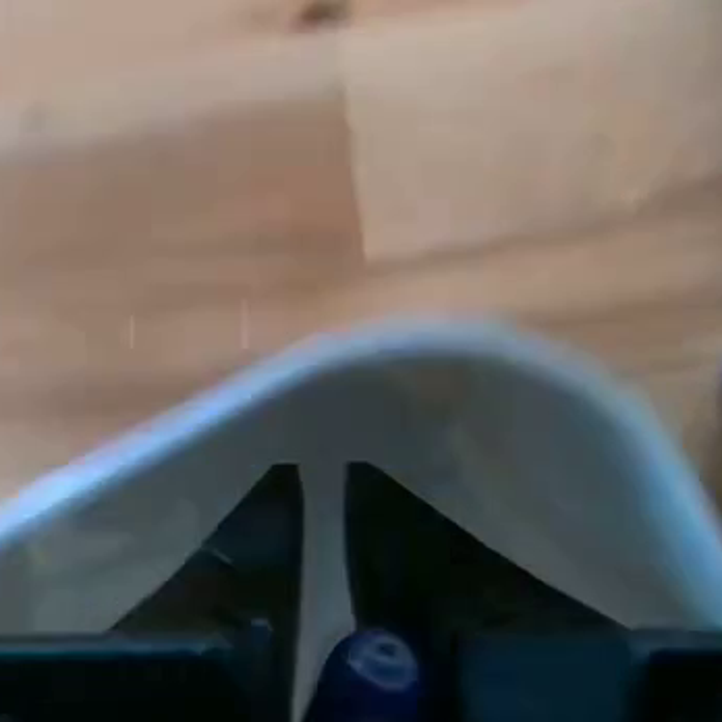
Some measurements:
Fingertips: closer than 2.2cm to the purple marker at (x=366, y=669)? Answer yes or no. No.
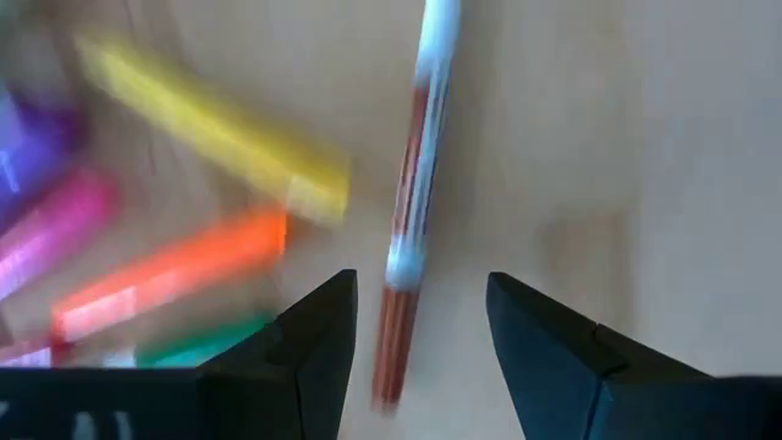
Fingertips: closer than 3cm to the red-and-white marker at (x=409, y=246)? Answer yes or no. Yes.
